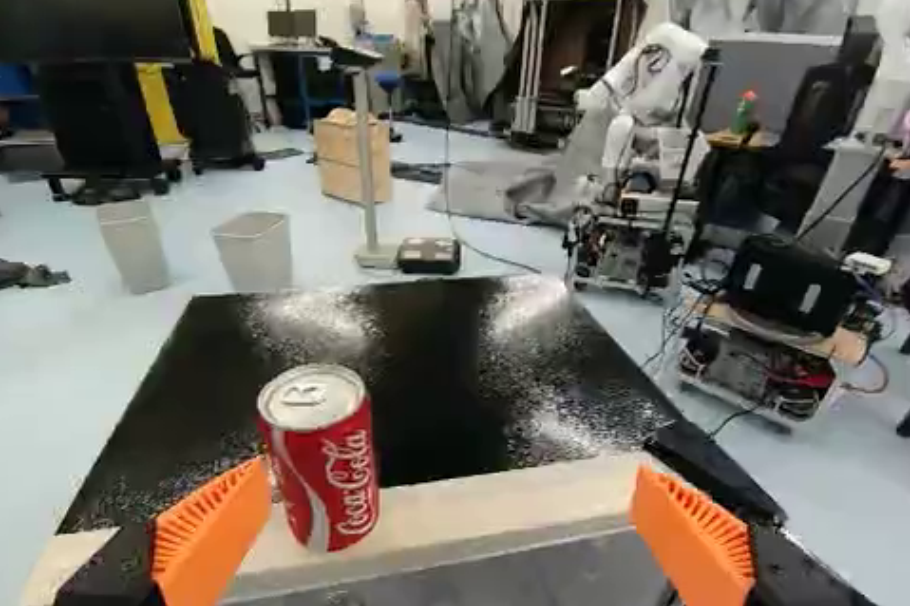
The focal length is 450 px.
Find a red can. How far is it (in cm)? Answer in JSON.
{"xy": [320, 464], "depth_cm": 24.3}
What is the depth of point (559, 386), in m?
0.422
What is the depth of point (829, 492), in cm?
136.4
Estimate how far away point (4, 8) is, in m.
2.846
